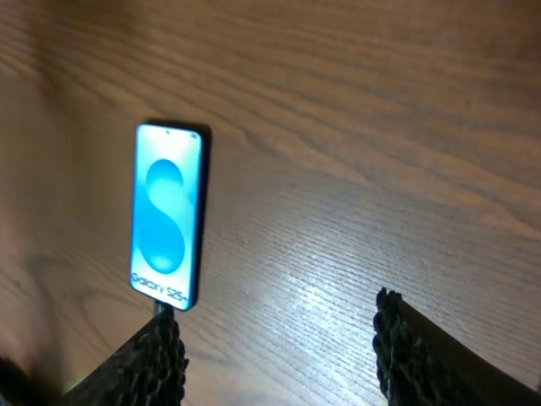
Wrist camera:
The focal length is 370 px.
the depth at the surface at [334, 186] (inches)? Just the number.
9.9
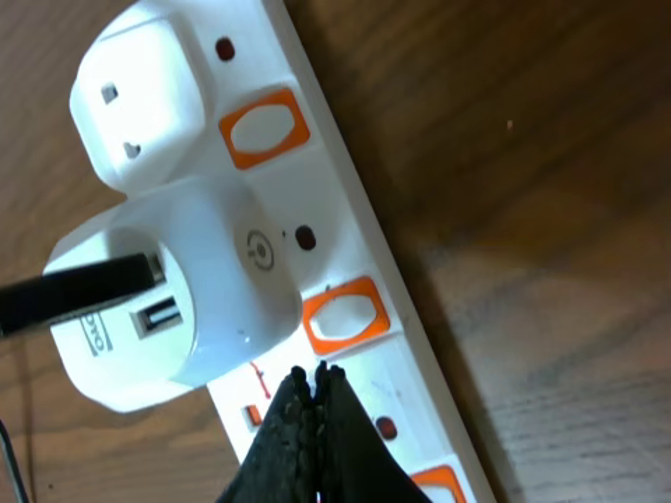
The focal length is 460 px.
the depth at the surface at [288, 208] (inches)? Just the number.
4.7
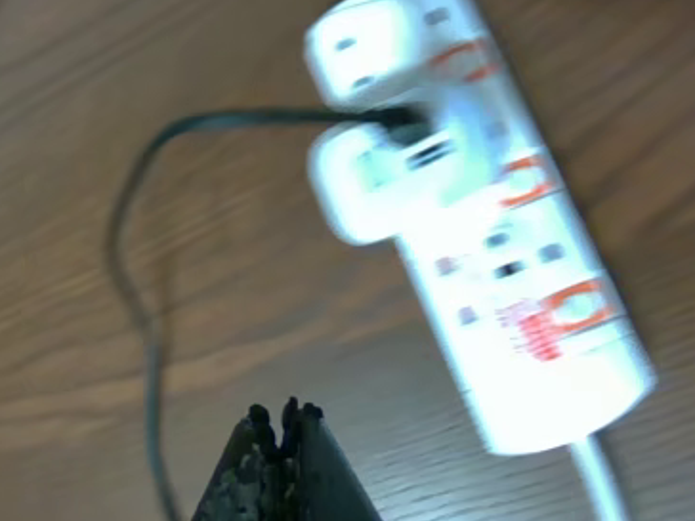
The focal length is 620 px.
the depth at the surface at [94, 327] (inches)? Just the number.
13.8
